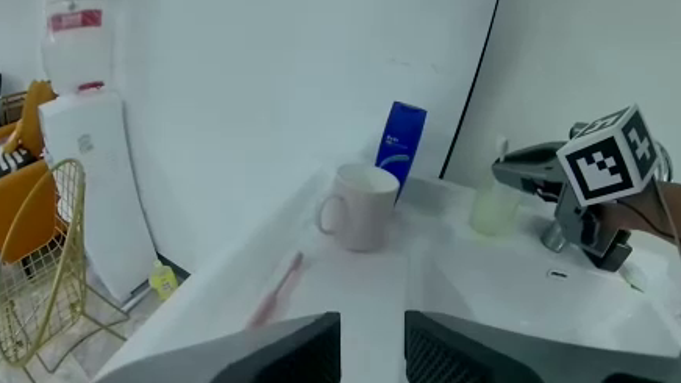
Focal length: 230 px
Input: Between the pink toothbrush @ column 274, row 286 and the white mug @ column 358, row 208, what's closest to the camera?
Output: The pink toothbrush
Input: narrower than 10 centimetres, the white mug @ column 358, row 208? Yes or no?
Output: Yes
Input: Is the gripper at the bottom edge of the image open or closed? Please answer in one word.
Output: Open
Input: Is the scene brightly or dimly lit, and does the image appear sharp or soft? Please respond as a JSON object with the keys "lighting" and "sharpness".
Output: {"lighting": "bright", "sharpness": "soft"}
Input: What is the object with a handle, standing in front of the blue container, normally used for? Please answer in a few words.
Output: Holding drinks
